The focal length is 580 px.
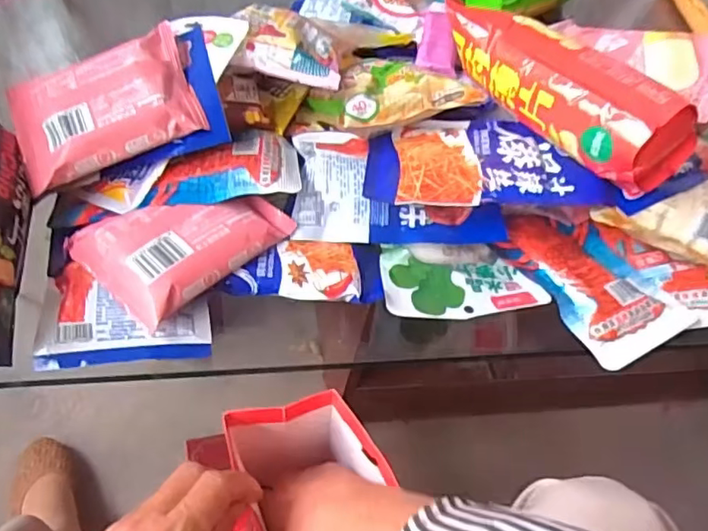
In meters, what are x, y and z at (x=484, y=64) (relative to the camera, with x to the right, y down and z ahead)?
(0.102, -0.160, 0.487)

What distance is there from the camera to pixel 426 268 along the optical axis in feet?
1.482

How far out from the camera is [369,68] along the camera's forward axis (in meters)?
0.518

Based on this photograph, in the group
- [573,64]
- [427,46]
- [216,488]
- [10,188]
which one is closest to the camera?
[216,488]

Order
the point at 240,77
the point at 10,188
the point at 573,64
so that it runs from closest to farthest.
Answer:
the point at 10,188 → the point at 573,64 → the point at 240,77

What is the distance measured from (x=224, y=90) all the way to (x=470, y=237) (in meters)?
0.235

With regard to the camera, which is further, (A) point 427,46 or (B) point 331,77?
(A) point 427,46

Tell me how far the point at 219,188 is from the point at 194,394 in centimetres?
51.7

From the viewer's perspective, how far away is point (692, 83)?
20.89 inches

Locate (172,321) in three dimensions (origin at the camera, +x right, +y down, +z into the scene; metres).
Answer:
(-0.126, 0.039, 0.387)

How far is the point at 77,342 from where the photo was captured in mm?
371

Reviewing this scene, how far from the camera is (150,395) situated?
836 mm

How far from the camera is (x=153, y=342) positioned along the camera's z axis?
0.377 meters

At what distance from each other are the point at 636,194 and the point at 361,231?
0.668ft

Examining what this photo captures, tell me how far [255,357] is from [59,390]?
29.5 cm

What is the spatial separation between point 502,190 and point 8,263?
0.352 m

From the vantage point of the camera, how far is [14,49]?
94.7cm

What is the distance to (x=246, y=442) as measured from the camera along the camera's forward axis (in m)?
0.419

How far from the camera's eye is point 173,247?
0.393 m

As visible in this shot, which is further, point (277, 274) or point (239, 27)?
point (239, 27)

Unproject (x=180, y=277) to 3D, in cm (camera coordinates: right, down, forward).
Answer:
(-11.8, 0.8, 38.2)

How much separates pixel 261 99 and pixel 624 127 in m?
0.283

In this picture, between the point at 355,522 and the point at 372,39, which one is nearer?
the point at 355,522
